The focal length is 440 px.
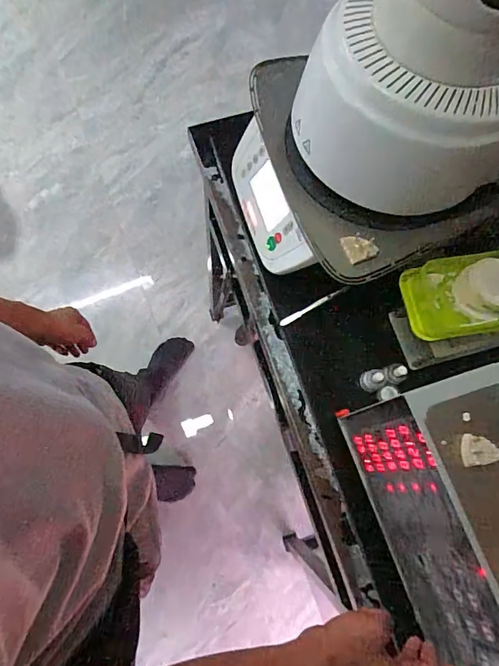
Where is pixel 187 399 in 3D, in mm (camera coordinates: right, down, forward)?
(-204, 214, 1396)

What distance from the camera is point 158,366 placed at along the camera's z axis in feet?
4.53

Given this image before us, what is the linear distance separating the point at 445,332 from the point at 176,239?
1183 millimetres

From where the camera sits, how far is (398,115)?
46.5 centimetres

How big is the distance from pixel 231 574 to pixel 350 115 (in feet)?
4.06

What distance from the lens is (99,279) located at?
1.48 metres

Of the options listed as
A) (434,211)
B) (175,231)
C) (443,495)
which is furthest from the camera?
(175,231)

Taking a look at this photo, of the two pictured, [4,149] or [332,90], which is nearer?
[332,90]

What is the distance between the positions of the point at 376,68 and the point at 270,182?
0.790ft

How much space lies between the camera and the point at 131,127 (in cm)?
170.1

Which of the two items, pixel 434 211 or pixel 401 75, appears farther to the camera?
pixel 434 211

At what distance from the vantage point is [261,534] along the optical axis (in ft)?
4.26

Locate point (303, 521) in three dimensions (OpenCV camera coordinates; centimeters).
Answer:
(15.9, 57.0, 134.3)

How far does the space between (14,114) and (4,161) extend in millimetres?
207

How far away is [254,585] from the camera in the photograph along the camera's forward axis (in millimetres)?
1271

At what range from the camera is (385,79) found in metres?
0.45

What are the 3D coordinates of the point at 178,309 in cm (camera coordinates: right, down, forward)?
(-24.6, -7.9, 148.7)

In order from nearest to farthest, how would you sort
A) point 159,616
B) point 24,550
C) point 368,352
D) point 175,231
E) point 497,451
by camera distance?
point 24,550
point 497,451
point 368,352
point 159,616
point 175,231

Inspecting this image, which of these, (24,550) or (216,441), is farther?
(216,441)

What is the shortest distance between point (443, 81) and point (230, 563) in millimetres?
1266

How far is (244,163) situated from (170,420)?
88.6 cm

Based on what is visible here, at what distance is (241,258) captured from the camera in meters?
0.74

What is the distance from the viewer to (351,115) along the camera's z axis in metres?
0.49
